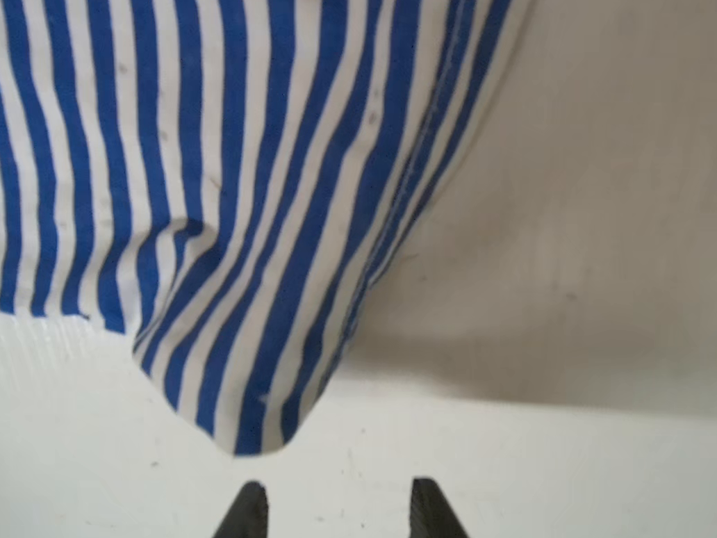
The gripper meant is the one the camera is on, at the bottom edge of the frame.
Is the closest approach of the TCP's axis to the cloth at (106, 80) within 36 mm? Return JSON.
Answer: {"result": false}
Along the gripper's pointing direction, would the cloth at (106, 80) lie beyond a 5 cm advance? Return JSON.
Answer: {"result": false}
